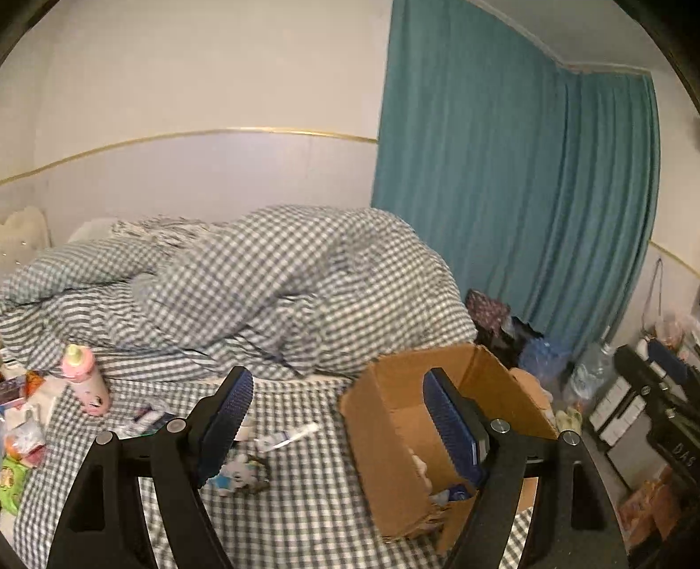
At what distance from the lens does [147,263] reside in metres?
0.55

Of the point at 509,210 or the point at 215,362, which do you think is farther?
the point at 509,210

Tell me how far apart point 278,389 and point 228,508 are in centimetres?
28.1

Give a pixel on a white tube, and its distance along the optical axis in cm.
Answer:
(289,434), 43.1 cm

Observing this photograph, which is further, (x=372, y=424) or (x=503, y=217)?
(x=503, y=217)

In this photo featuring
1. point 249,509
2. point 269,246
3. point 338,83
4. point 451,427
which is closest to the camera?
point 451,427

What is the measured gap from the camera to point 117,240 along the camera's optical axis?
1.713 ft

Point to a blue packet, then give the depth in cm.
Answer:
[454,491], 31.8 cm

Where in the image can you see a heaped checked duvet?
(268, 288)

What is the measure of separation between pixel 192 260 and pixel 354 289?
332 millimetres

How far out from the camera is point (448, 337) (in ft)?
2.04

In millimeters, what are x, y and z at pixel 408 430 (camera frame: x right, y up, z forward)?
(116, -277, 466)

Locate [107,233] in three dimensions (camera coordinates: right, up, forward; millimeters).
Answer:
(-898, 208, 715)

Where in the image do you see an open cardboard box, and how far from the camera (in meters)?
(383, 443), 0.324 meters

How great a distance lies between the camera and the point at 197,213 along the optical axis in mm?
1156

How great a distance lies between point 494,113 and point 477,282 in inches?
49.21

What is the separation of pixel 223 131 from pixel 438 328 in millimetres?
1210

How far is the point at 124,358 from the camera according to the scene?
44.0 cm

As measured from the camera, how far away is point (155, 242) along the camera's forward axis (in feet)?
2.02

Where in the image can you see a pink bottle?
(83,385)

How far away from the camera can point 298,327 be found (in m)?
0.51

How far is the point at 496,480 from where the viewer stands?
5.5 cm
